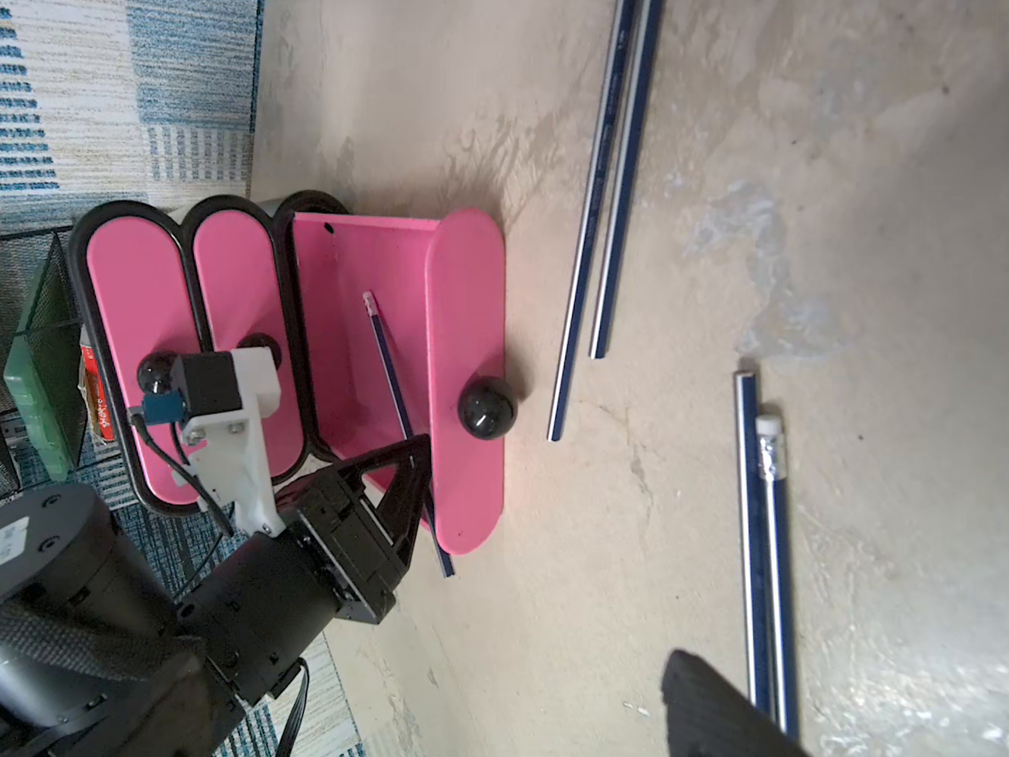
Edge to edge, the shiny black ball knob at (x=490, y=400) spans 0.029 metres.
